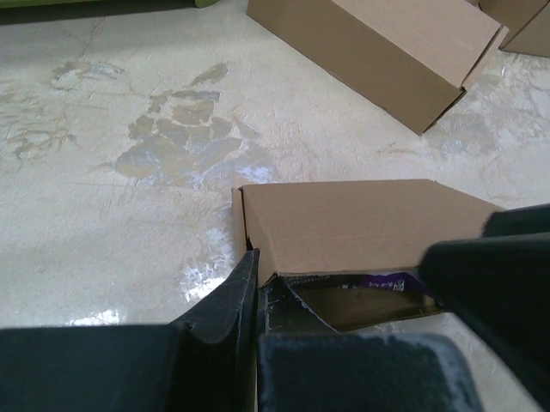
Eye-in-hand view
Q: distance camera the surface at (79, 291)
In mm, please. Roughly is fine. Return JSON.
A: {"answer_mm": 178}
Q: What's the distance from my viewpoint to the surface at (268, 71) (mm)? Roughly is fine. Return JSON.
A: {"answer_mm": 262}
Q: Of the surface at (365, 38) and the surface at (366, 215), which lies nearer to the camera? Return JSON.
A: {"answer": "surface at (366, 215)"}
Q: Camera-to-surface at (119, 134) range (mm)? Roughly is fine. Return JSON.
A: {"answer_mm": 217}
Q: Please compute the straight-line distance between the surface at (268, 71) and the surface at (492, 163). In mm, please. Roughly is fine. Return JSON.
A: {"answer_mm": 197}
